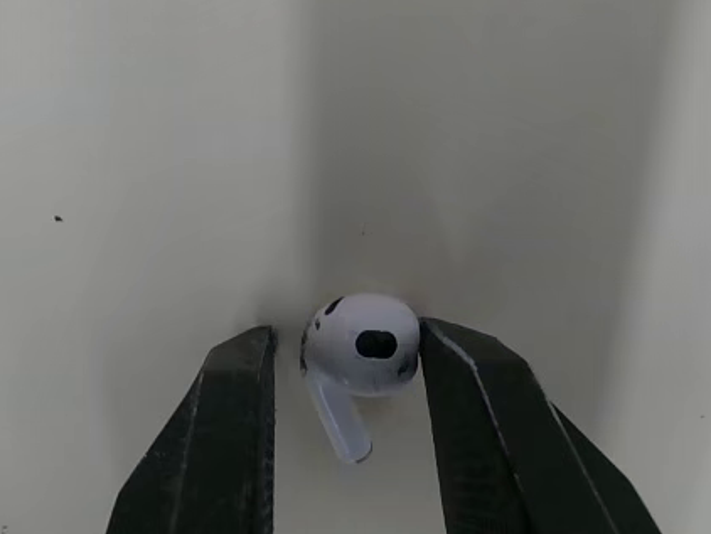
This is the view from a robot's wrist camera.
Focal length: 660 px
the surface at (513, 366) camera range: 79mm
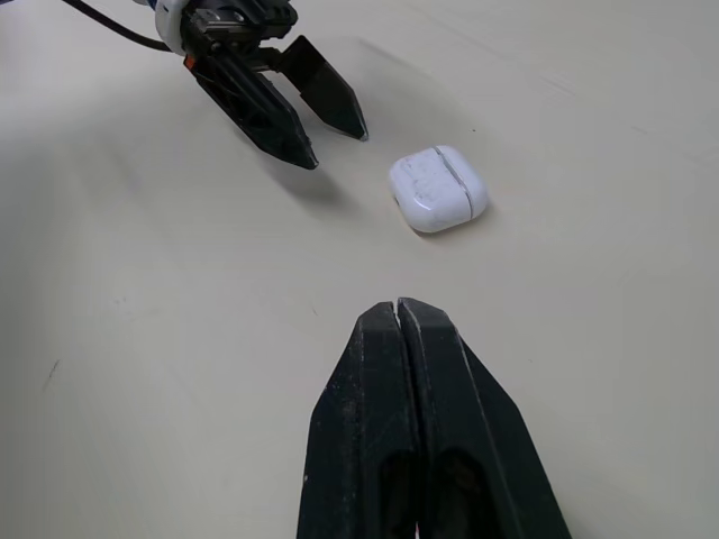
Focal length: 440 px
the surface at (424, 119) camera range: 295mm
